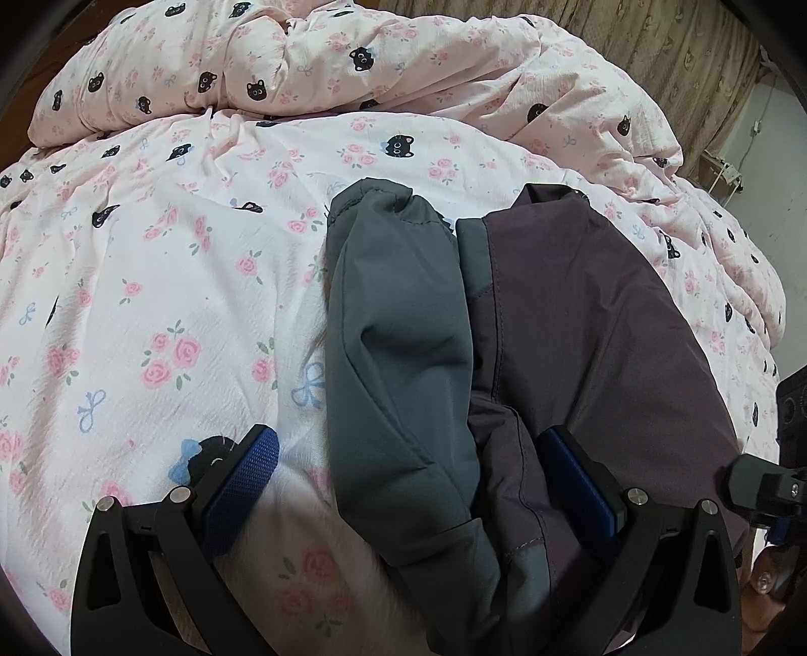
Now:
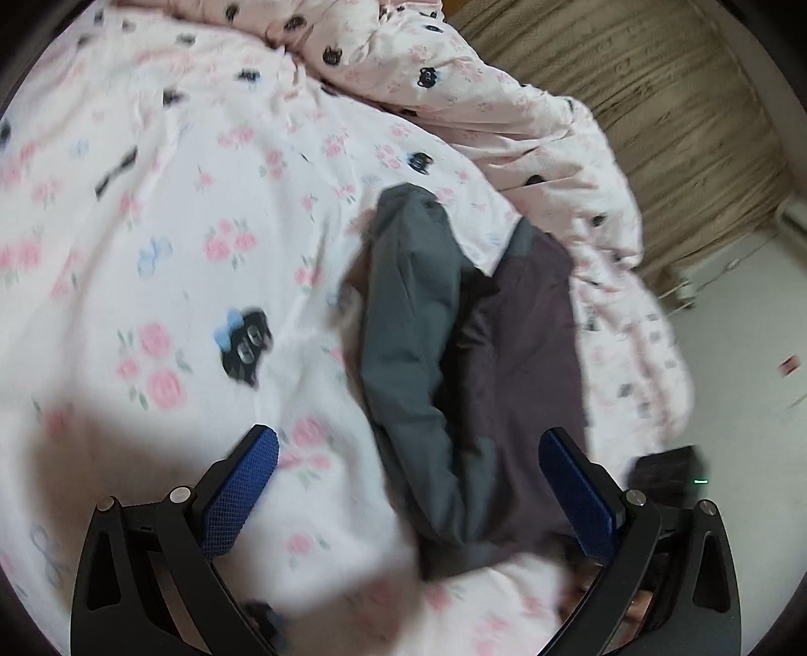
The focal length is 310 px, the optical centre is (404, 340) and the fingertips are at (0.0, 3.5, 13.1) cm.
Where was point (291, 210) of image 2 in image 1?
[231, 280]
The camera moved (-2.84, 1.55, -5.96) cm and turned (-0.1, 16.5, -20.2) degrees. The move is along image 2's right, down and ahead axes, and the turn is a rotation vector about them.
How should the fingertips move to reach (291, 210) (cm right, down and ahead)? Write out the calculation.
Same point in image 1: (231, 280)
Lens distortion: noticeable, but triangulation still works here
Corrected for the turn = (231, 280) rotated by (0.1, -16.5, 20.2) degrees = (132, 179)
Parallax in x = 132 − 291 = -159 px
Pixels from centre = 132 − 404 = -272 px
Depth = (focal length × move right − pixels from centre × move ahead) / parallax = (310 × (-2.84) − (-272) × (-5.96)) / (-159) = (-880.4 − 1621.12) / (-159) = -2501.52 / (-159) = 15.7 cm
Right of the camera ≈ -6.4 cm
Down from the camera ≈ -7.4 cm
Offset = (right, down, depth) − fingertips = (-6.4, -7.4, 15.7) − (0.0, 3.5, 13.1) = (-6.4, -10.9, 2.6) cm
If I closed now, would that point be between the fingertips? no
